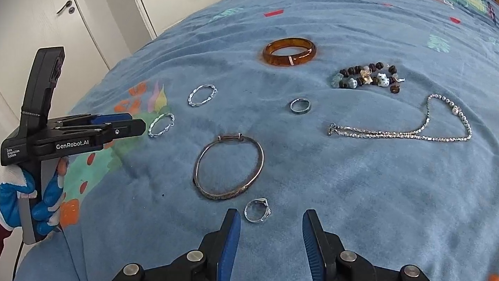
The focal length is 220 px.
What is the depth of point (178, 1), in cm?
89.5
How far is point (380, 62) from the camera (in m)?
0.22
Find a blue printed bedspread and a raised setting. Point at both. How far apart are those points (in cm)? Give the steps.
Blue printed bedspread: pixel (371, 200), depth ≈ 14.1 cm
Raised setting: pixel (257, 210), depth ≈ 16.0 cm
Offset across the image ≈ 8.2 cm
Depth offset = 16.0 - 14.1 = 1.9 cm
Total distance = √(offset across the image² + depth offset²) = √(8.2² + 1.9²) = 8.4 cm
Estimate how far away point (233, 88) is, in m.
0.25
